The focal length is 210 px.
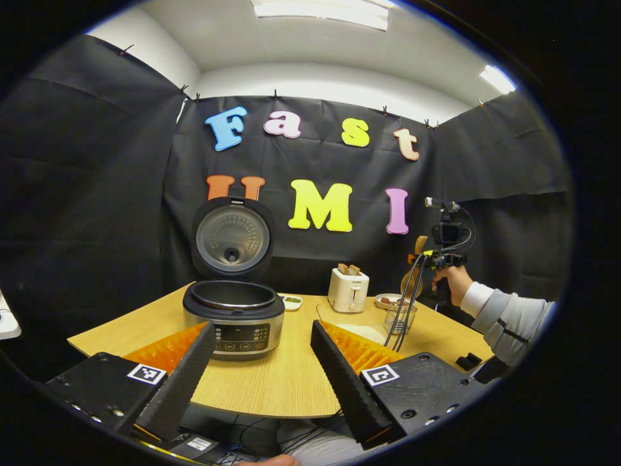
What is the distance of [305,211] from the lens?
110.1 centimetres

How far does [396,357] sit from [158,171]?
1254 millimetres

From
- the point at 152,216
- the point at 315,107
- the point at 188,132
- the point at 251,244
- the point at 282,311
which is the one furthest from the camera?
the point at 315,107

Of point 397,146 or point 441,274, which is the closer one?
point 441,274

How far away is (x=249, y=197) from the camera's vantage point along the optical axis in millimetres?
1046

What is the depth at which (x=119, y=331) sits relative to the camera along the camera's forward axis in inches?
10.89

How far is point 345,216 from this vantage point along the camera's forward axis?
1.140m

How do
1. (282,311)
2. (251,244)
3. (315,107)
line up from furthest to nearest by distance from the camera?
(315,107)
(251,244)
(282,311)

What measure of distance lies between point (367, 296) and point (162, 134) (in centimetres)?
161.1

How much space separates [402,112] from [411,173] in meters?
0.703

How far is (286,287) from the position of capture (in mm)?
1037

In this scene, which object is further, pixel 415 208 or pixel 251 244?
pixel 415 208

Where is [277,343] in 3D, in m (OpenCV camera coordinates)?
(-0.059, 0.268, 0.380)

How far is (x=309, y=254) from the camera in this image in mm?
1079

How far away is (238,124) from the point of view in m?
1.067

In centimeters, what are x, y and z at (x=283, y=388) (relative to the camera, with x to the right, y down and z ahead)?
(-3.0, 31.2, 26.6)

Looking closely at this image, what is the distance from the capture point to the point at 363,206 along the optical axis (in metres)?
1.163

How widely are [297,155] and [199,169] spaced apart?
1.894 ft

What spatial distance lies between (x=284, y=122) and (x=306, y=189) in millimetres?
528

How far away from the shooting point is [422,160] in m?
1.230

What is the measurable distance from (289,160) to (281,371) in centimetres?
111.8

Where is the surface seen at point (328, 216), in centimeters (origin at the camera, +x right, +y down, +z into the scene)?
(9.9, -10.2, 112.5)

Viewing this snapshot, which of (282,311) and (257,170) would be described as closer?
(282,311)
